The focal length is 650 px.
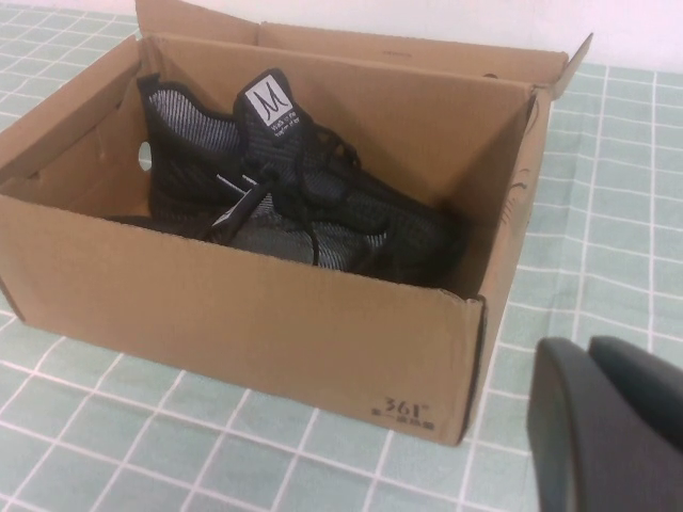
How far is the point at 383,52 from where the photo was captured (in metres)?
0.65

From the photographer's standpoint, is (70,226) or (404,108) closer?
(70,226)

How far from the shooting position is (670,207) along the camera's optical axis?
1.719ft

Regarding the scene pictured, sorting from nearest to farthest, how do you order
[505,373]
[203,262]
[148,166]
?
[203,262], [505,373], [148,166]

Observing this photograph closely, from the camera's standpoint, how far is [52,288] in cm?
41.2

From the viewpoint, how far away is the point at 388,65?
1.525ft

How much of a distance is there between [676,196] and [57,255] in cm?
46.8

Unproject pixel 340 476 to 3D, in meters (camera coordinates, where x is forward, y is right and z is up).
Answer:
(0.373, 0.001, -0.119)

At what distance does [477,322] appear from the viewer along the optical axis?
30.0 cm

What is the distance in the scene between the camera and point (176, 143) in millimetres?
492

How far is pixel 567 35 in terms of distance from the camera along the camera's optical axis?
0.69 m

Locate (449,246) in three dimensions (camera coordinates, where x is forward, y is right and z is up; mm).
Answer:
(465, 80, 16)

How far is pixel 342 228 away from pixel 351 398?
0.419 ft

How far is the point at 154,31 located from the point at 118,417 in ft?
1.05

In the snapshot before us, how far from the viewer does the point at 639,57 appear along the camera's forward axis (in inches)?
26.77

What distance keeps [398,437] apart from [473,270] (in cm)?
14.7

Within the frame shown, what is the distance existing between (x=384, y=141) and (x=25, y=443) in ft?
1.06

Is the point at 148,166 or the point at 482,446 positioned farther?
the point at 148,166

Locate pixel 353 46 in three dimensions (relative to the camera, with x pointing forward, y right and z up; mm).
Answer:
(656, 15, 226)

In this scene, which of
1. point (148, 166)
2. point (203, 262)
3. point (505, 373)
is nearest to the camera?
point (203, 262)

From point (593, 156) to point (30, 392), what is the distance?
19.27 inches

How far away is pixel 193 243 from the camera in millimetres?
327

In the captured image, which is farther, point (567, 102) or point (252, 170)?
point (567, 102)
